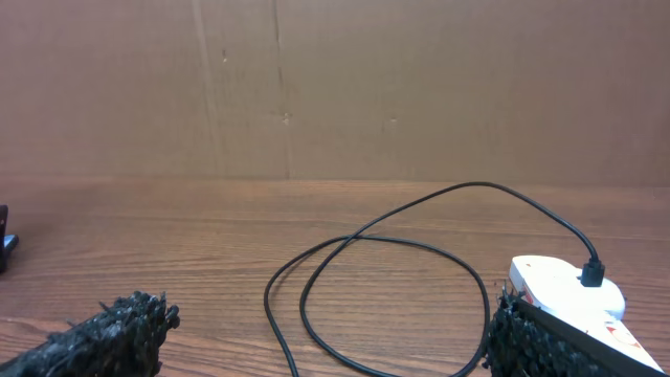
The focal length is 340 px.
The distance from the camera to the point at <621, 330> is 24.9 cm.
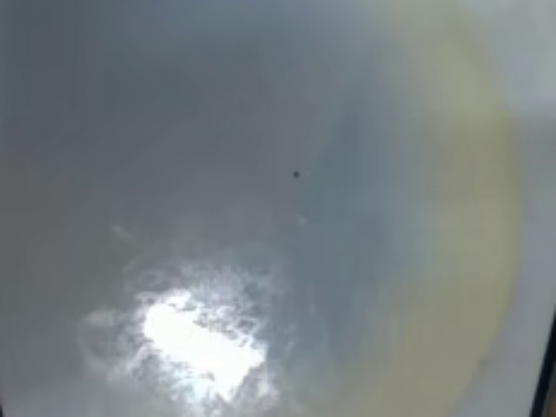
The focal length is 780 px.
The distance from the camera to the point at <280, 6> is 8.0 cm.
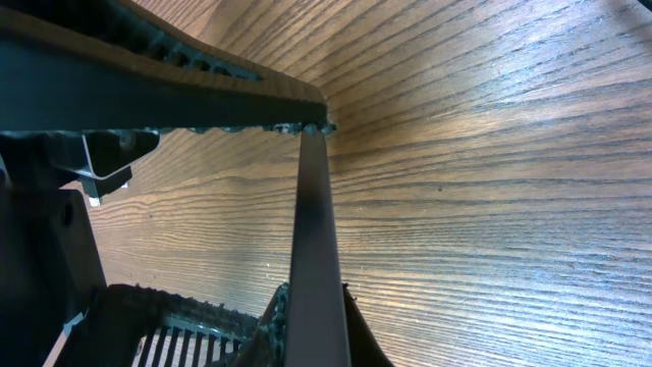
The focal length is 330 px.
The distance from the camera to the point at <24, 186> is 10.6 cm.
